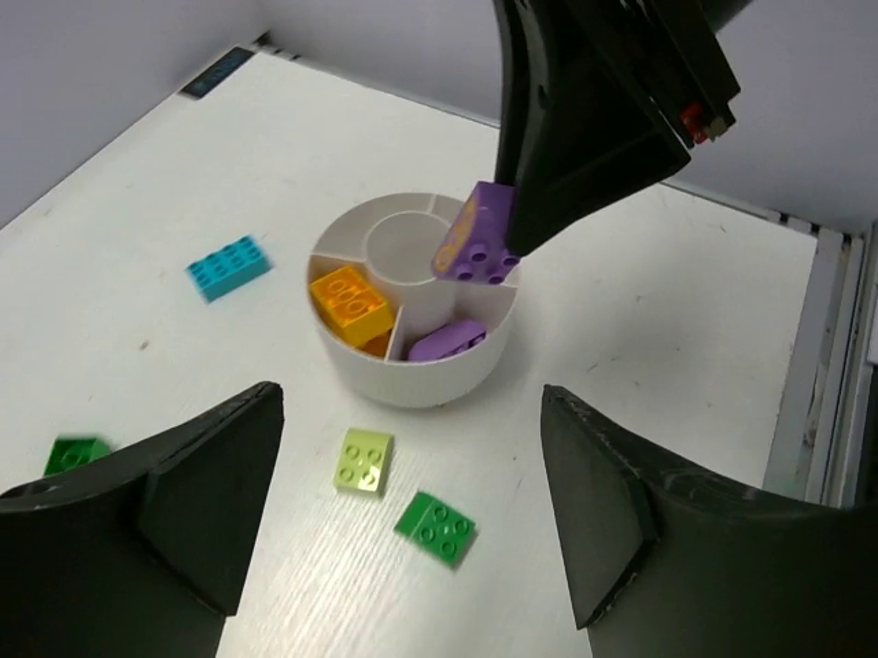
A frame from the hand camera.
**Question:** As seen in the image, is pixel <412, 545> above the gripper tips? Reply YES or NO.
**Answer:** NO.

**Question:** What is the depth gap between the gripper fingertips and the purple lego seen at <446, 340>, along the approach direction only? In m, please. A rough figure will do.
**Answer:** 0.16 metres.

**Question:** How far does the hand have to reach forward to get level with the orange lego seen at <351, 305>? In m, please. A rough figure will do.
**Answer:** 0.15 metres.

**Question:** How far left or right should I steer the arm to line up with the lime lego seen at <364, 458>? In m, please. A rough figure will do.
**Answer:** Left: 0.04 metres.

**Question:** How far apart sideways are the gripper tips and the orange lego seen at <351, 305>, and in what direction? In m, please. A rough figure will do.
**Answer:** Left: 0.05 metres.

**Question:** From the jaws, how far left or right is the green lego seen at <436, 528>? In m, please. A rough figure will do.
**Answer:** Right: 0.01 metres.

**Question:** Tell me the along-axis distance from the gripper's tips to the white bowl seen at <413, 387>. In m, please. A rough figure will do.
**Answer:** 0.12 metres.

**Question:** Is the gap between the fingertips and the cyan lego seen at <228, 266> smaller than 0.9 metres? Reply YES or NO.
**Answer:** YES.

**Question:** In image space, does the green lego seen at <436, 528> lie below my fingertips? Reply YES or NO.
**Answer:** YES.

